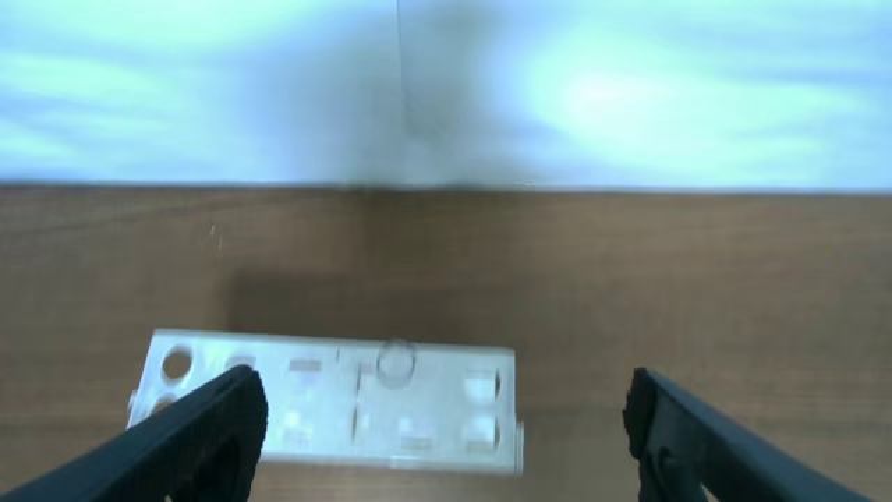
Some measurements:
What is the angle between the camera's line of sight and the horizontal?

~69 deg

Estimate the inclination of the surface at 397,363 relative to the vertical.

~83 deg

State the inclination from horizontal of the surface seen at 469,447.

~16 deg

